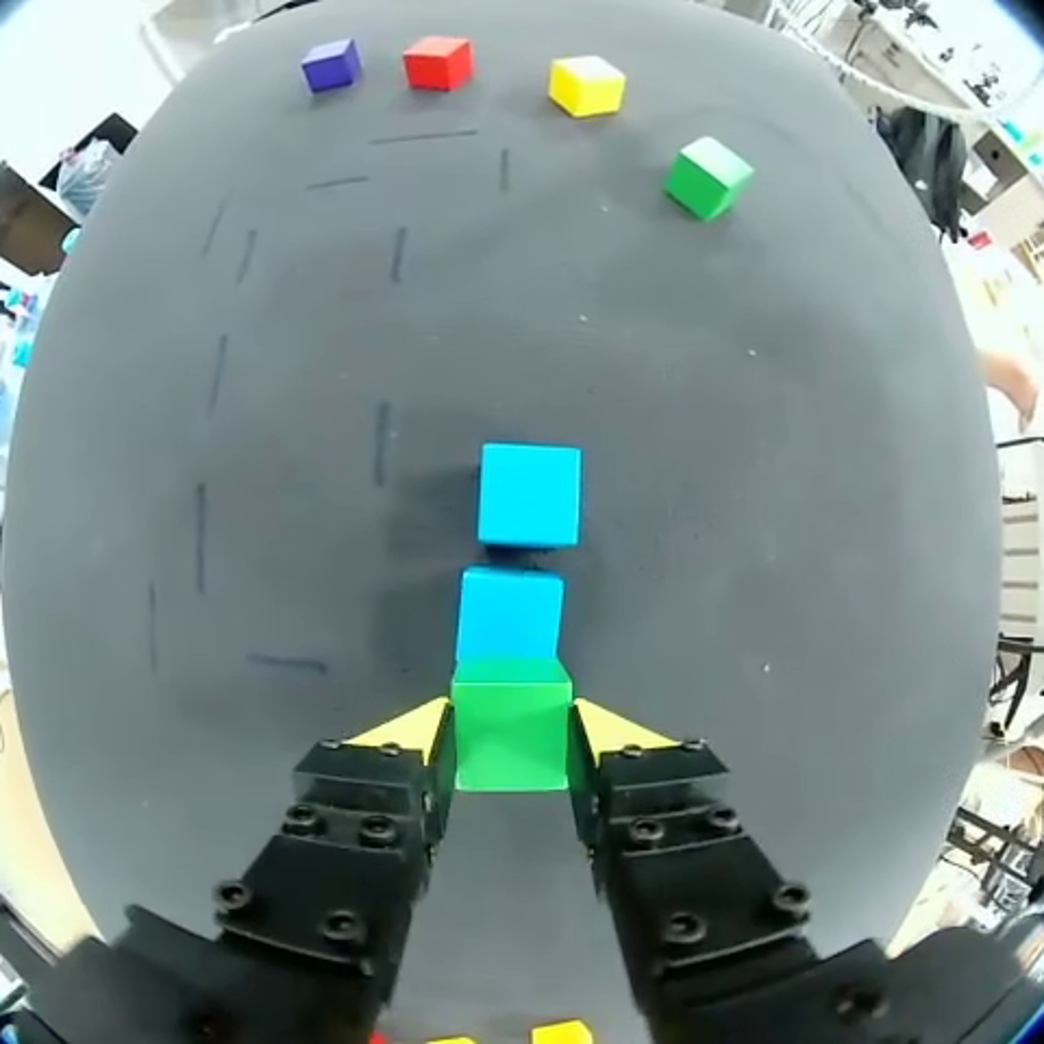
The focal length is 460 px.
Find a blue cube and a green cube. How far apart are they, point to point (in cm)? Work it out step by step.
Blue cube: pixel (529, 483), depth ~ 13.7 cm
Green cube: pixel (710, 175), depth ~ 14.6 cm
Gap in the image plane ~ 17.1 cm
Depth gap = 14.6 - 13.7 = 0.9 cm
Straight-line distance = sqrt(gap in the image plane**2 + depth gap**2) = sqrt(17.1**2 + 0.9**2) = 17.1 cm
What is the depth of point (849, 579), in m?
0.166
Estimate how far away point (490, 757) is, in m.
0.099
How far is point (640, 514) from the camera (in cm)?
16.7
